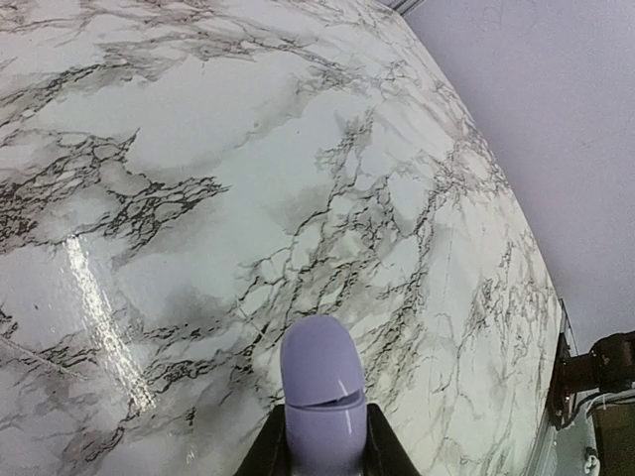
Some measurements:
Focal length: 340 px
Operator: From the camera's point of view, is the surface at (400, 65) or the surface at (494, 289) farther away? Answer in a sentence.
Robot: That's the surface at (400, 65).
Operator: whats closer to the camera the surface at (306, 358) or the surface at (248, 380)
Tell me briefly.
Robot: Should be the surface at (306, 358).
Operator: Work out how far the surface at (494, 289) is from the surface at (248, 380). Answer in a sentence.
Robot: They're about 30.4 centimeters apart.
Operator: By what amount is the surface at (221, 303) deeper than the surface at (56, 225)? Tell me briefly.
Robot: 3.9 centimeters more distance.
